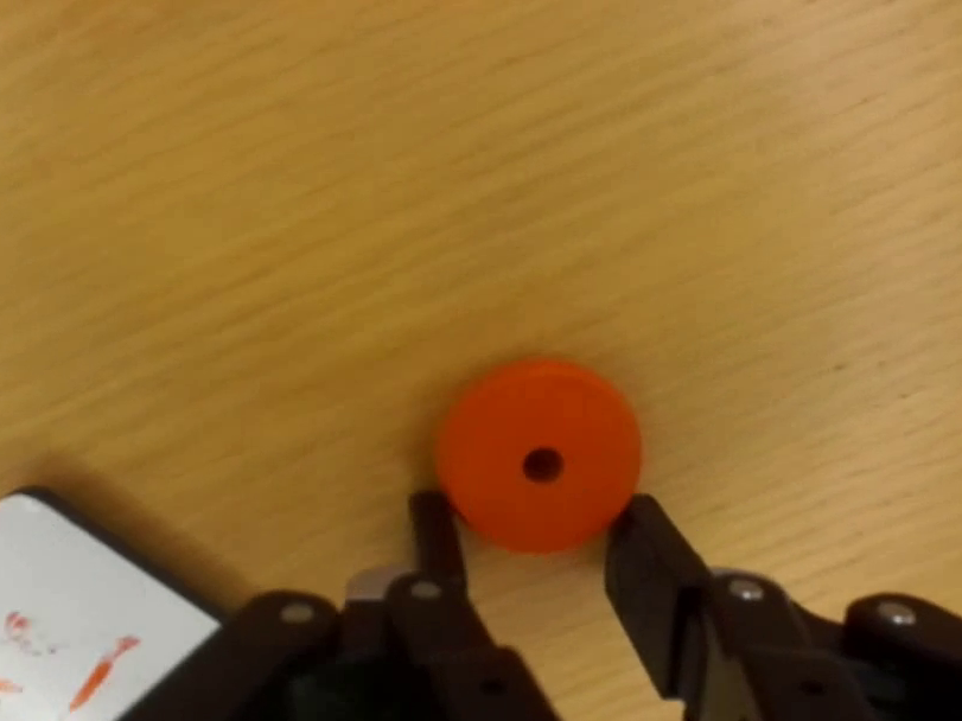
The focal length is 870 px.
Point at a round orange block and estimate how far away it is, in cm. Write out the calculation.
Pixel: (540, 436)
Opposite edges: (476, 531), (604, 379)
Apparent size = sqrt((604 - 476)**2 + (531 - 379)**2) = 199 px
Actual size ~ 3.6 cm
Distance from the camera = focal length * actual size / apparent size = 870 * 3.6 / 199 = 15.7 cm
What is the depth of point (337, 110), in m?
0.148
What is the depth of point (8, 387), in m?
0.159
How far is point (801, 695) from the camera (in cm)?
9.5
